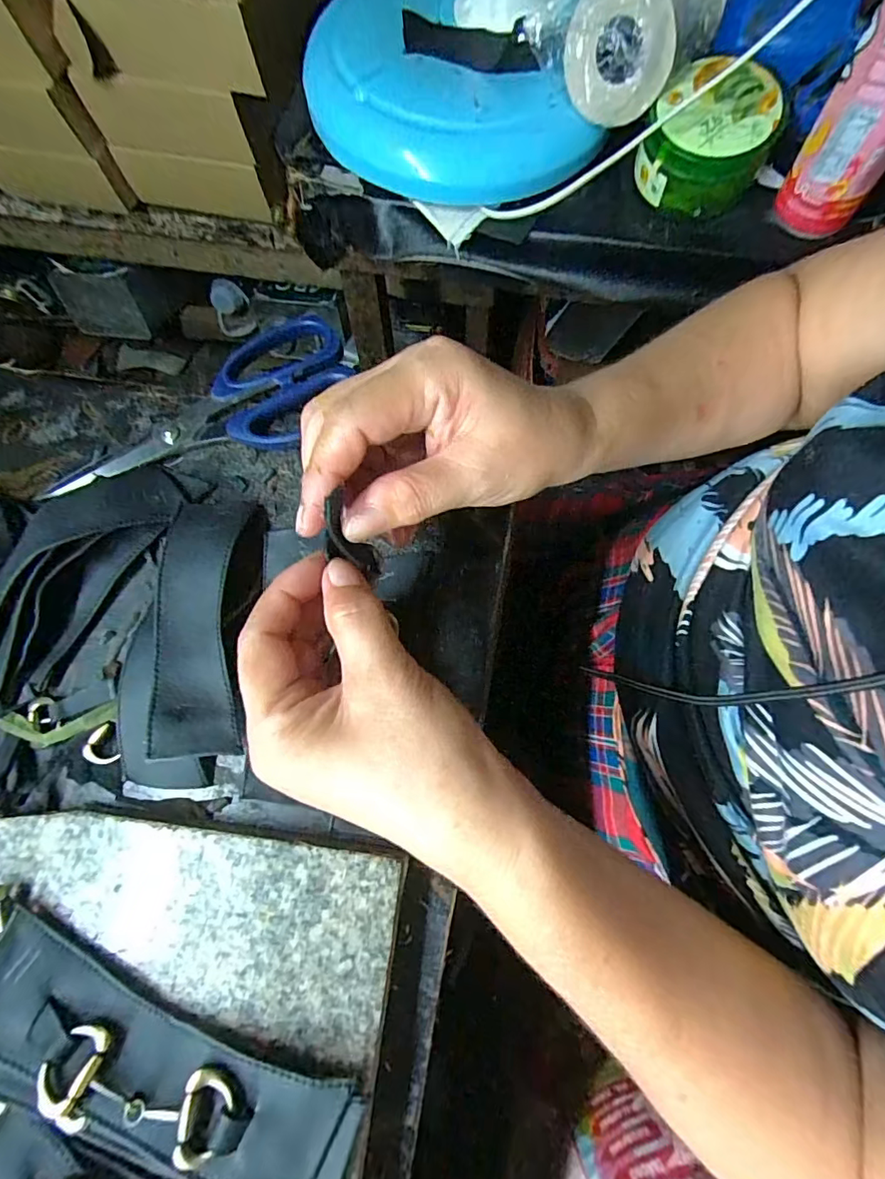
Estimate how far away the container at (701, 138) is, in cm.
42.2
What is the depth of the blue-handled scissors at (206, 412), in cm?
28.6
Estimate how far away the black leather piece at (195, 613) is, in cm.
24.2
